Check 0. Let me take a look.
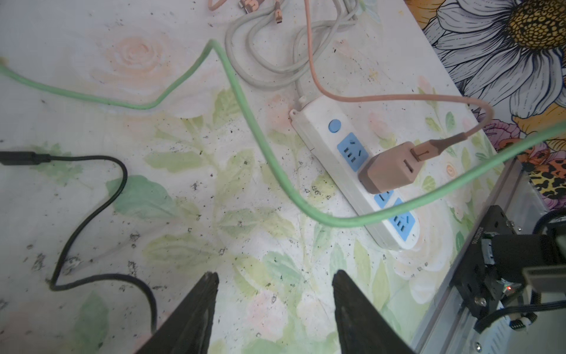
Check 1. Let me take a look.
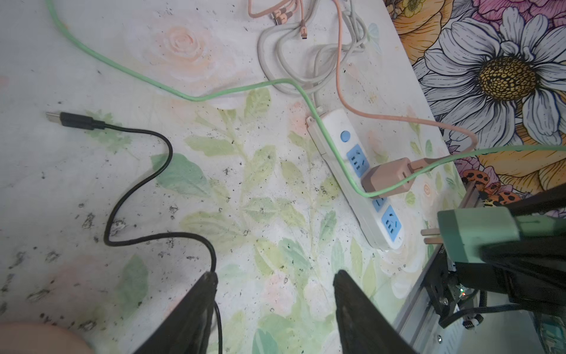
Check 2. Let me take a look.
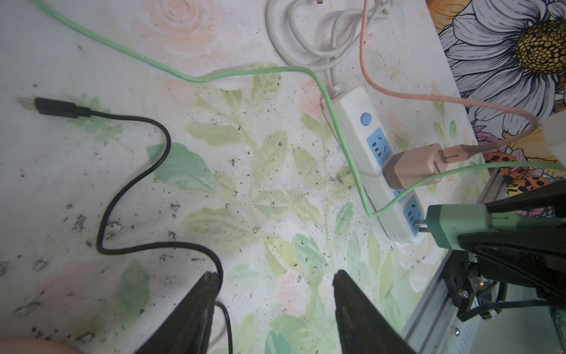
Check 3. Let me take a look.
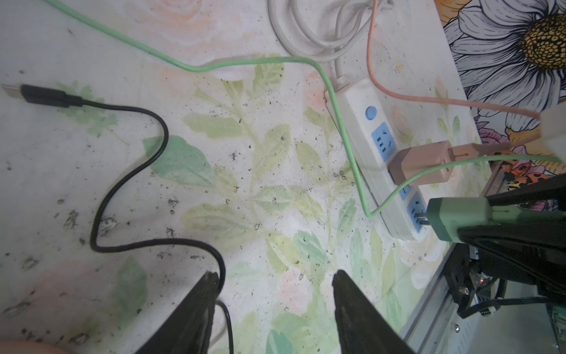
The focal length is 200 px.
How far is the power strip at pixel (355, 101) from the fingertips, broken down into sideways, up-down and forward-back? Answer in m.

Right: 0.087 metres, up: 0.055 metres, forward: 0.155 metres.

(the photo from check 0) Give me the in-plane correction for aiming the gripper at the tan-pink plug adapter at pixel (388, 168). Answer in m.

Right: 0.106 metres, up: 0.007 metres.

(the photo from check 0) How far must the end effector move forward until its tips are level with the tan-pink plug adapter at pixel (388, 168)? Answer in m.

0.102 metres.

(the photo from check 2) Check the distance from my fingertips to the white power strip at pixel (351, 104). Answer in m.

0.189 metres.

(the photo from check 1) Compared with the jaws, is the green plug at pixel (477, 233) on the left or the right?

Right.

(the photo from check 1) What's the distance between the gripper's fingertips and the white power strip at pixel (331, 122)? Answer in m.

0.199 metres.

